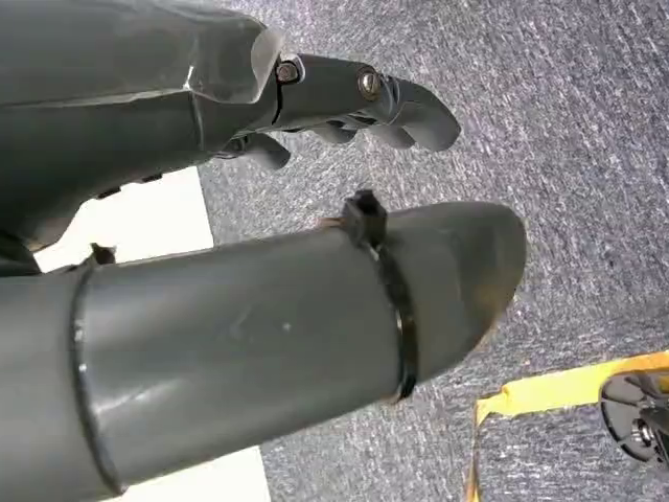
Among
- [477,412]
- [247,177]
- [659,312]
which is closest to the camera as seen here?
[659,312]

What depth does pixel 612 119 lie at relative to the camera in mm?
503

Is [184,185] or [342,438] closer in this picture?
[342,438]

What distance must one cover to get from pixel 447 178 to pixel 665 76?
0.286 metres

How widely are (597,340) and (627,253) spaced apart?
0.364 ft

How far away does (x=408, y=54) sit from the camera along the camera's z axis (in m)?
0.709

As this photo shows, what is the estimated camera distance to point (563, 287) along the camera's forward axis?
555 millimetres

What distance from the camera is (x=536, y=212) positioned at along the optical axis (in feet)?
1.885

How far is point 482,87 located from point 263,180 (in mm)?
549

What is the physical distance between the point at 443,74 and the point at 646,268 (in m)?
0.382

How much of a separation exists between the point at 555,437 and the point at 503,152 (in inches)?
15.26

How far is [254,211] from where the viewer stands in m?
1.059

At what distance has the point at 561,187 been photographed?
1.800 ft

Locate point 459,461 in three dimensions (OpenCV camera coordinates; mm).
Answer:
(195, 329, 689)

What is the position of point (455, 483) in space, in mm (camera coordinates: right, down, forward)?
(191, 368, 697)

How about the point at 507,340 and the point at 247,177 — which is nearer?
the point at 507,340

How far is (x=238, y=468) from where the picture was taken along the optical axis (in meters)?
1.137

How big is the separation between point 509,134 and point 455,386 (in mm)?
381

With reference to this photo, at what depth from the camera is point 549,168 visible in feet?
1.833

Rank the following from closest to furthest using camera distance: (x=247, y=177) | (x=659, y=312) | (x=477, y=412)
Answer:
(x=659, y=312) → (x=477, y=412) → (x=247, y=177)

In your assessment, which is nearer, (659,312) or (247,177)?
(659,312)

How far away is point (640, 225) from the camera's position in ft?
1.605

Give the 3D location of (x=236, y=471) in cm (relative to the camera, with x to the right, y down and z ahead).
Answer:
(-24.8, 55.9, 113.4)
